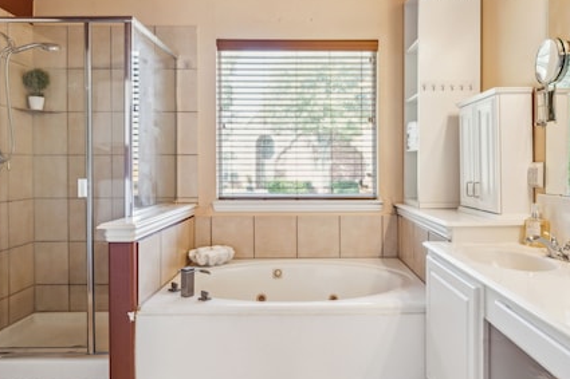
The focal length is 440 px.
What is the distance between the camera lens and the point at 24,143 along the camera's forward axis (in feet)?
8.26

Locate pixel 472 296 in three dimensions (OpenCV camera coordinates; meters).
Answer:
(0.63, 0.36, 1.45)

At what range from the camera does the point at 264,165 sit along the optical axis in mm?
3054

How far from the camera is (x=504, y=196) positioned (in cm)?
199

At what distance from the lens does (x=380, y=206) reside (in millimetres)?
2981

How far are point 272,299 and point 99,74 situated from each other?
1673mm

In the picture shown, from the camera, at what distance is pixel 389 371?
6.76 feet

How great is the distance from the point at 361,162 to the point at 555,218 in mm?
1409

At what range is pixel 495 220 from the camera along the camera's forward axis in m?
1.99

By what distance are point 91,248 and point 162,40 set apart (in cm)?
145

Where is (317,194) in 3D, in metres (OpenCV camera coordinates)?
(0.23, 0.03, 3.05)

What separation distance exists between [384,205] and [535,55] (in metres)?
1.37

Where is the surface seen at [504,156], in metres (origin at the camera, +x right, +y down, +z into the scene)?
(1.02, -0.16, 1.99)

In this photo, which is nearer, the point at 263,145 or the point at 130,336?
the point at 130,336

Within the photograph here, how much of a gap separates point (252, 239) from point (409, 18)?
1.82m

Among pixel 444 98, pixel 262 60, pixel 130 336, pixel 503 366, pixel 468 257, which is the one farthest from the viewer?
pixel 262 60

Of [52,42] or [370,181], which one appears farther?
[370,181]

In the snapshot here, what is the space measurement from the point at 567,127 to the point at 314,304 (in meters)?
1.32

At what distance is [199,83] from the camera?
299 cm

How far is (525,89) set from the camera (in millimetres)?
1944

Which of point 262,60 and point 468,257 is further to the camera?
point 262,60

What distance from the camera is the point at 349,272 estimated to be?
2.81 m

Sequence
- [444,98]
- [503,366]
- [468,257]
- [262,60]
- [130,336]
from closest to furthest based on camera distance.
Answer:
[503,366], [468,257], [130,336], [444,98], [262,60]
